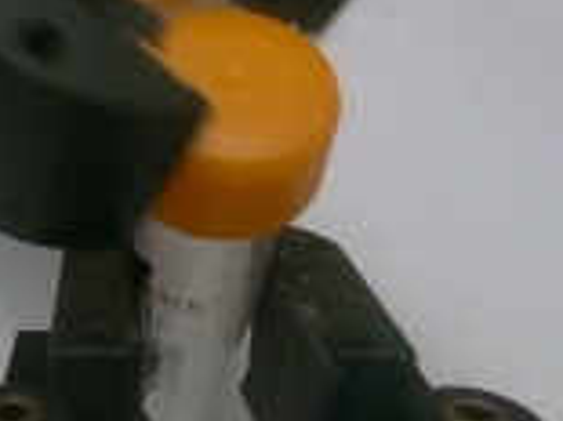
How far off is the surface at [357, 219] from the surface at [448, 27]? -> 10.7 cm
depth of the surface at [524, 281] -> 26.0 cm
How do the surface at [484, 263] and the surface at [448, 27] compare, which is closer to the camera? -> The surface at [484, 263]
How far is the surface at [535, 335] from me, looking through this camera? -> 24.8 cm
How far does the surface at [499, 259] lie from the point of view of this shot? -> 26.4 cm
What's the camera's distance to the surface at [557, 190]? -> 28.5 cm
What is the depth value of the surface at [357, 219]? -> 26.6 cm
